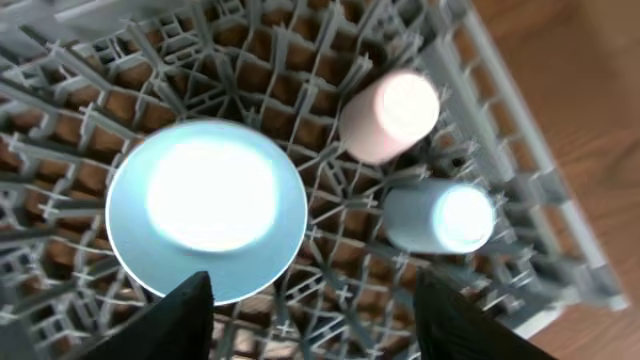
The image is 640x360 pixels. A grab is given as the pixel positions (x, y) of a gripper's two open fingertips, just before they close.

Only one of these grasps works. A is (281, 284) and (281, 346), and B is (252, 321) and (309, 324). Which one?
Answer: B

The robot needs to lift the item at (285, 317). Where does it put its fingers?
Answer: [[250, 317], [311, 313]]

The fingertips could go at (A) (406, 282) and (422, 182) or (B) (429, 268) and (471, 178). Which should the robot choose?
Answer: B

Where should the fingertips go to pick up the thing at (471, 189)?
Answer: [[425, 260], [432, 158]]

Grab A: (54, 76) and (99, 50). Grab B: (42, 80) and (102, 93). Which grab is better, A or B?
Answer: A

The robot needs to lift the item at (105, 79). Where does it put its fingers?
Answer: [[43, 72], [110, 55]]

